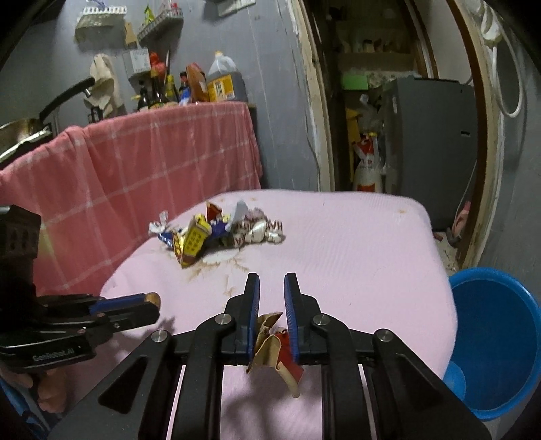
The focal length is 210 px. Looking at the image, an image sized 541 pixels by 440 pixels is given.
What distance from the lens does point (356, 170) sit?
4.921ft

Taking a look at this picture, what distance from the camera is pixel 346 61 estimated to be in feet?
4.355

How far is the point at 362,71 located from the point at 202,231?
1.979 meters

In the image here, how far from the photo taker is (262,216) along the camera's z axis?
296 millimetres

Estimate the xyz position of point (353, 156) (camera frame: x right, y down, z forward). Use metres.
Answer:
(0.671, -0.540, 1.478)

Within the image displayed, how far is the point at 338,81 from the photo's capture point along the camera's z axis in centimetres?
124.3

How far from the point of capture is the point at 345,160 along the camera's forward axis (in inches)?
57.32

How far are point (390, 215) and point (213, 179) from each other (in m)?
0.445

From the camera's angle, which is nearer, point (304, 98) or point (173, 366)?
point (173, 366)

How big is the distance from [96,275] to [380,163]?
1.730 m

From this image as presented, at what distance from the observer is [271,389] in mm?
108

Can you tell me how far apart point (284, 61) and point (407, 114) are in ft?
2.096

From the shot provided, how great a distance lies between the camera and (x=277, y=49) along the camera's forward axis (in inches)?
21.67

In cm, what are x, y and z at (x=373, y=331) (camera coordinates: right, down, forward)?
(7.9, 8.0, 12.7)

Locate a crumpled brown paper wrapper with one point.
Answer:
[272,342]

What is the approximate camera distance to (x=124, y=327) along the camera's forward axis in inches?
4.38

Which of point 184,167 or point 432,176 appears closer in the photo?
point 184,167

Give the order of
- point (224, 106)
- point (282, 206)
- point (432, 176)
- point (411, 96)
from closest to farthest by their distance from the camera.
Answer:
point (282, 206), point (224, 106), point (411, 96), point (432, 176)
